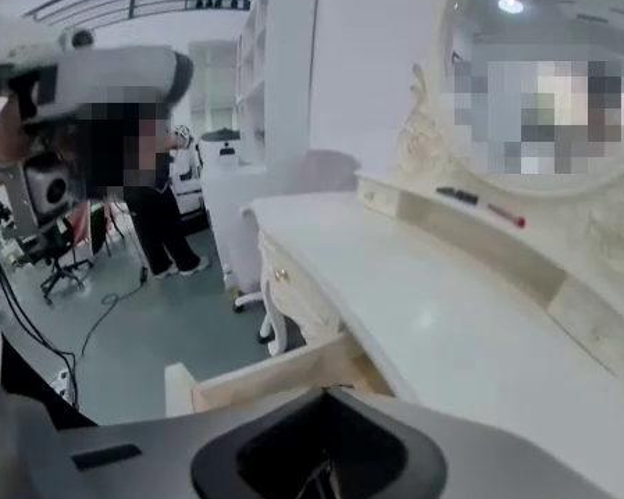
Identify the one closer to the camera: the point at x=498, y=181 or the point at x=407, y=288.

The point at x=407, y=288

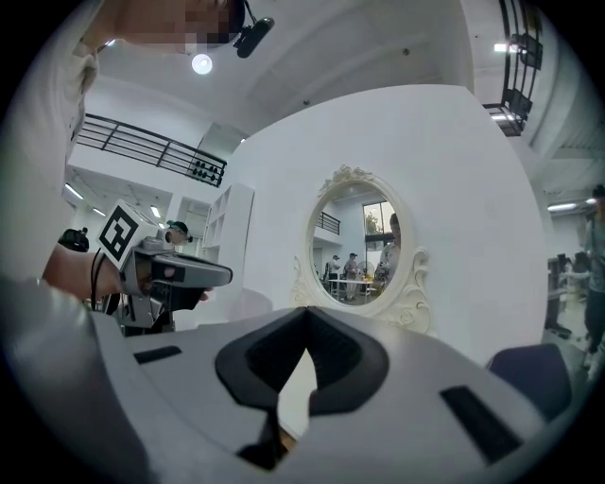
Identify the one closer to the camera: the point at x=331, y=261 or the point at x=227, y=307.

The point at x=331, y=261

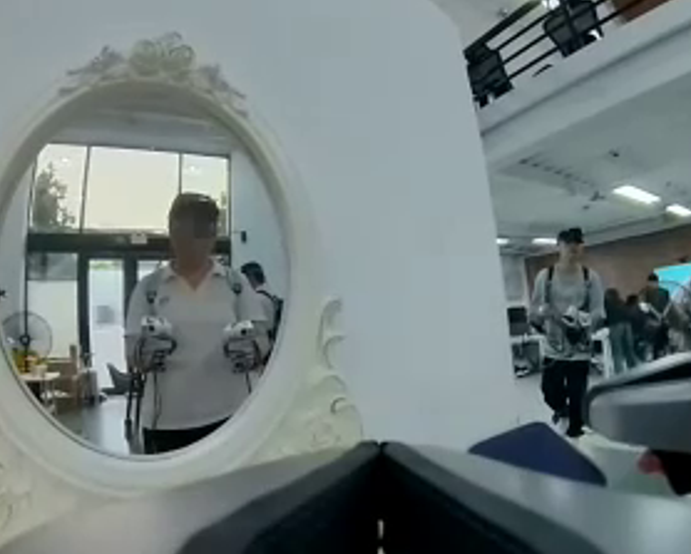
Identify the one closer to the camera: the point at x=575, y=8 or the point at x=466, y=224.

The point at x=466, y=224

